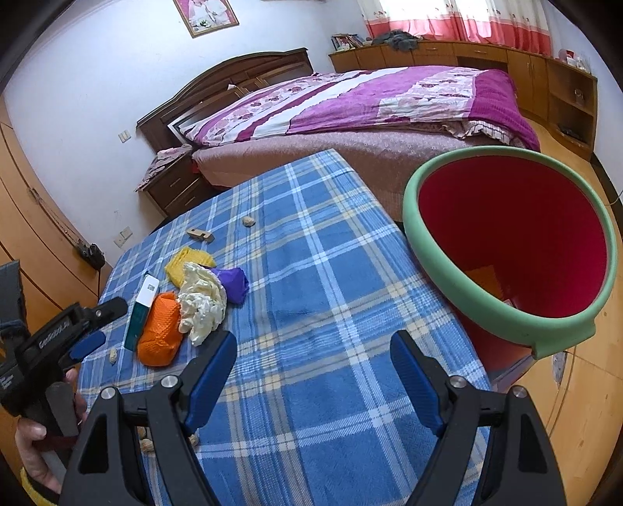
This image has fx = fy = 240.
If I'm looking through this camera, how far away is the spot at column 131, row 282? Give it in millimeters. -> 354 millimeters
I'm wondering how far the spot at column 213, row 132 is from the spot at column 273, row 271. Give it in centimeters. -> 166.8 centimeters
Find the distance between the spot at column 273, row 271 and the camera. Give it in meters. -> 0.242 meters
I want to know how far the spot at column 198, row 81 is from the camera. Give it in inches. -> 56.0 inches
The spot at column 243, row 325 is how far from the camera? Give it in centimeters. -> 20.9 centimeters
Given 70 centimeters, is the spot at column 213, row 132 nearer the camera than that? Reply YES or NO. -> NO
